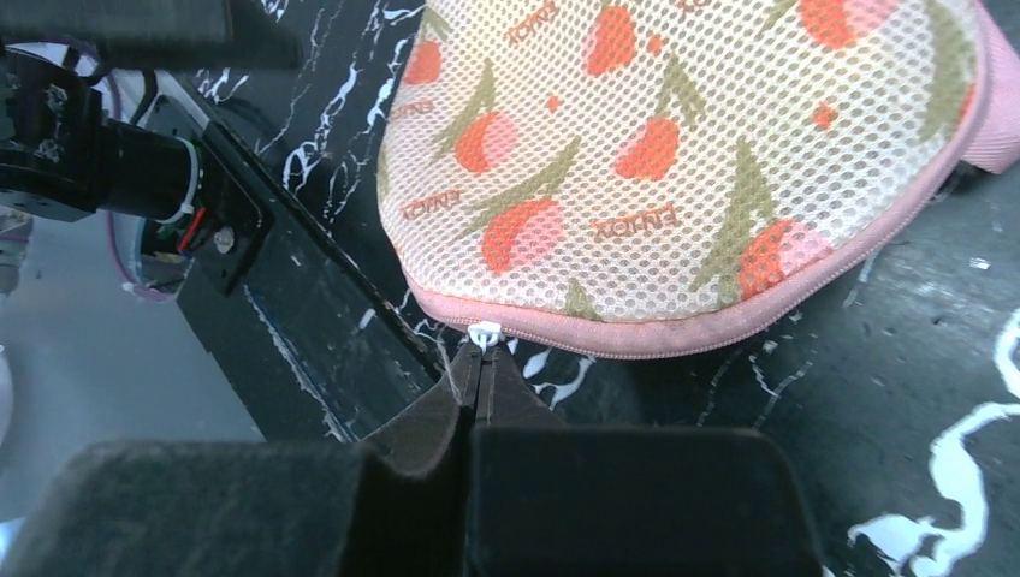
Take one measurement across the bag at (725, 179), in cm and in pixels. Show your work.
True span ≈ 15.6 cm
Edges: (379, 179), (943, 179)
Span in pixels = 943 − 379 = 564 px
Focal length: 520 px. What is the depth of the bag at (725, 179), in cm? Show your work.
Distance from the camera = focal length × true span ÷ span in pixels = 520 × 15.6 ÷ 564 = 14.4 cm
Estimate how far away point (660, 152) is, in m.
0.145
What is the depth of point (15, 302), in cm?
57.7
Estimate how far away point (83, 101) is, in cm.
30.3
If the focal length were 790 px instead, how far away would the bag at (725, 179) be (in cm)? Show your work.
Distance from the camera = focal length × true span ÷ span in pixels = 790 × 15.6 ÷ 564 = 21.9 cm
